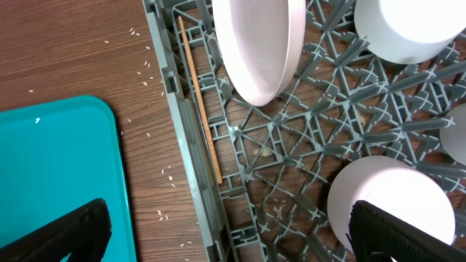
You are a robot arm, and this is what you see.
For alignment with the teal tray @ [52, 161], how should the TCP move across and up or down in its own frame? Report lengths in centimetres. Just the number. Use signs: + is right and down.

(-26.5, 13.8)

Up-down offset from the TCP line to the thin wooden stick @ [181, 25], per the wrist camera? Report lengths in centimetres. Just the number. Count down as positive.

-4.7

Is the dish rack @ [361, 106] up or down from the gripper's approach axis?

down

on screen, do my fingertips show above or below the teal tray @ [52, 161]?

below

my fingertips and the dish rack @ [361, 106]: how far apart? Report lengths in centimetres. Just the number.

30.0

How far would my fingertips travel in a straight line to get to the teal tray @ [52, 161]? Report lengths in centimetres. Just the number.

38.4

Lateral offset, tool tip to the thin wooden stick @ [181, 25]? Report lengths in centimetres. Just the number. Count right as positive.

-6.9

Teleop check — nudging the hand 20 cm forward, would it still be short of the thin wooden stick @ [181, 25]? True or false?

true

